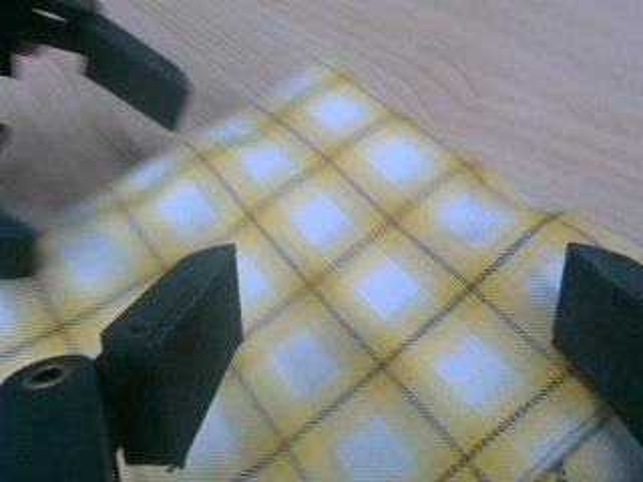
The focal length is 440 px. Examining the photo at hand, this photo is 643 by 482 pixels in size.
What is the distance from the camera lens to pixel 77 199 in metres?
0.198

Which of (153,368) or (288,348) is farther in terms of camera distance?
(288,348)

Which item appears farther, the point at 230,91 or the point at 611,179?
the point at 230,91

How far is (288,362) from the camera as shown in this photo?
124 millimetres

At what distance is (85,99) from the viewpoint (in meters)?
0.245

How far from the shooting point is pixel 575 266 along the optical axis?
8.3 centimetres

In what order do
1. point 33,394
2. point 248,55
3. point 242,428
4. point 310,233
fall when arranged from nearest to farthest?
point 33,394 → point 242,428 → point 310,233 → point 248,55

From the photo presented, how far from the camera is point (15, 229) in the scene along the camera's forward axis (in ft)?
0.363

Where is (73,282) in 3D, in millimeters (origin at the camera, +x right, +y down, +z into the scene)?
(-76, 13, 142)

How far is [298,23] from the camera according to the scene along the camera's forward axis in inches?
10.02

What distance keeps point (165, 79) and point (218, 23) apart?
0.131m

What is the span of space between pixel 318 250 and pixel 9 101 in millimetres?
224

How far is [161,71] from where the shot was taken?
0.537ft

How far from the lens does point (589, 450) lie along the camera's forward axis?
0.088m

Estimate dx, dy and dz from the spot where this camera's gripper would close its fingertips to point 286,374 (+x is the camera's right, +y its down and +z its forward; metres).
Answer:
(-0.029, 0.031, 0.011)

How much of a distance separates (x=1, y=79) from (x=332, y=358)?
274 millimetres

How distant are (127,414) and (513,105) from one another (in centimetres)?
18.3

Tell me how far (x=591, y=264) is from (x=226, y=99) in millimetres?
191

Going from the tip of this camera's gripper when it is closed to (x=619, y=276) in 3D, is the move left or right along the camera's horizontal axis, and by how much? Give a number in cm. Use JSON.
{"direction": "right", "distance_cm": 3.4}

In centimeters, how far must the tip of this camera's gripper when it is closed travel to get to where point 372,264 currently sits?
1.9

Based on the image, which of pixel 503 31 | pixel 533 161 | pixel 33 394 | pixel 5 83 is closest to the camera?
pixel 33 394

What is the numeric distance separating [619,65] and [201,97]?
20.1 cm

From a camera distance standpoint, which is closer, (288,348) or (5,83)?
(288,348)

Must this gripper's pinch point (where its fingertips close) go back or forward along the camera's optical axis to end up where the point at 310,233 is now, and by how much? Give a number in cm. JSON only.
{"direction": "forward", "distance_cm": 2.8}

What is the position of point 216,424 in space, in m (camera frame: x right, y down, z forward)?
(-0.028, 0.049, 0.119)

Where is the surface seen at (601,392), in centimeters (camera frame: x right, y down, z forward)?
(5.2, 2.8, 7.7)

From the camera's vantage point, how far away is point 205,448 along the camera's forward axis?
0.387 feet
